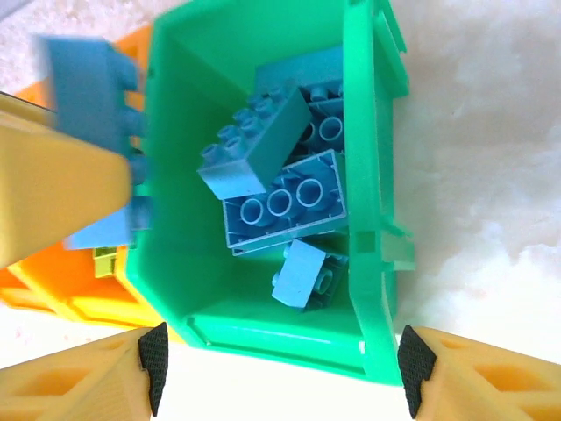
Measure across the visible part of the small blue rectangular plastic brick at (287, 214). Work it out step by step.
Actual size: about 3.2 cm
Opposite edges: (278, 175), (294, 239)
Size in the image = sqrt((294 - 278)^2 + (239 - 175)^2) = 66 px
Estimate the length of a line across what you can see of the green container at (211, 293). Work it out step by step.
Actual size: about 12.2 cm
Opposite edges: (152, 167), (393, 192)
Size in the image = sqrt((393 - 152)^2 + (192 - 167)^2) = 242 px
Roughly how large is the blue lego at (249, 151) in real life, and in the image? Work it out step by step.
Actual size: about 6.7 cm
Opposite edges: (215, 194), (299, 91)
Size in the image = sqrt((299 - 215)^2 + (194 - 91)^2) = 133 px
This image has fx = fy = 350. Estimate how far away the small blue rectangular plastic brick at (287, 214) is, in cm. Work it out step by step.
Depth = focal length * actual size / size in the image = 350 * 3.2 / 66 = 17.0 cm
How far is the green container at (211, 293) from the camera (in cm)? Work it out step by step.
Depth = focal length * actual size / size in the image = 350 * 12.2 / 242 = 17.6 cm
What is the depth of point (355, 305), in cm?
11.3
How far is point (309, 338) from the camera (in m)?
0.152
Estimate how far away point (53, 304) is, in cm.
24.1
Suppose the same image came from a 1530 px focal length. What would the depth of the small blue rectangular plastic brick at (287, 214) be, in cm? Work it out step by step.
Depth = focal length * actual size / size in the image = 1530 * 3.2 / 66 = 74.2 cm
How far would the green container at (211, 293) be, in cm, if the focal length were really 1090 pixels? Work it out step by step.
Depth = focal length * actual size / size in the image = 1090 * 12.2 / 242 = 55.0 cm
